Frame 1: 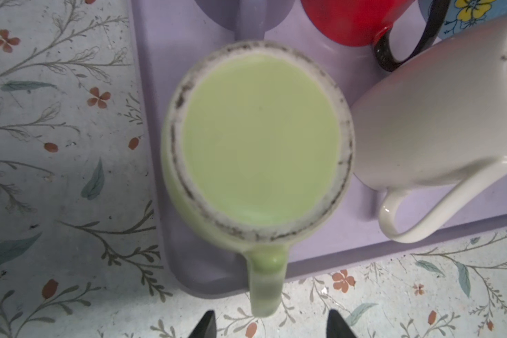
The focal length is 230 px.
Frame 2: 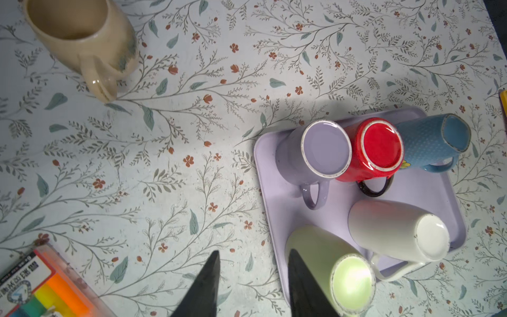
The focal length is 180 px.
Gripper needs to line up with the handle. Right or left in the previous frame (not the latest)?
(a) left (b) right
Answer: (b) right
